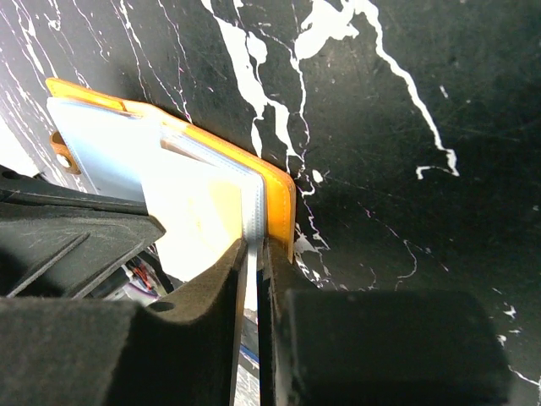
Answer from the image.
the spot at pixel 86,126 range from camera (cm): 17
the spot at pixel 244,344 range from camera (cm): 30
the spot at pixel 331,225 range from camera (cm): 12
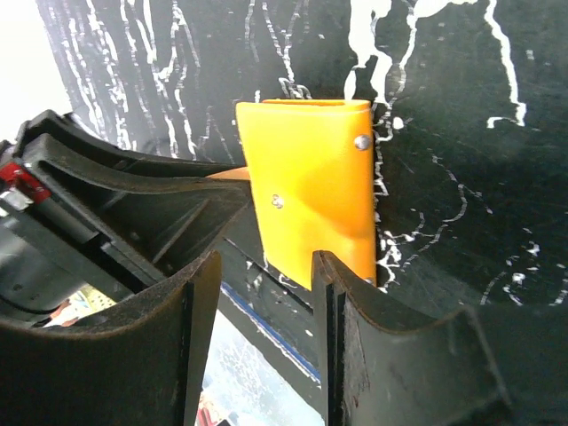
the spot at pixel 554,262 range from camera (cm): 12
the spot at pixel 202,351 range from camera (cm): 12
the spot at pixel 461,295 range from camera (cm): 15
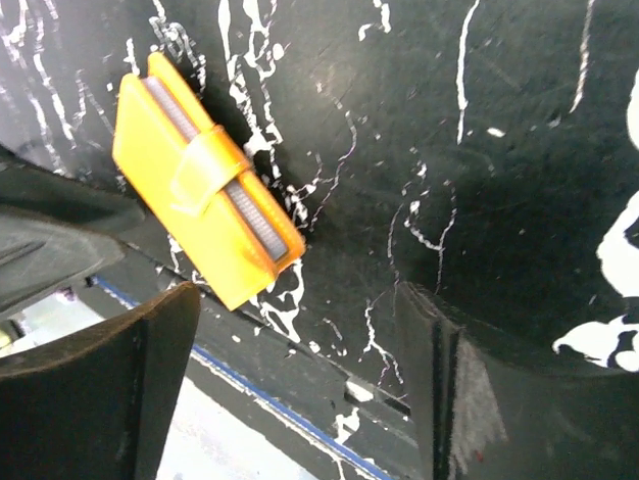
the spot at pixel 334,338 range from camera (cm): 20
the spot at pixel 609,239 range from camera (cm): 11
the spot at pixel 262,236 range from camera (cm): 16
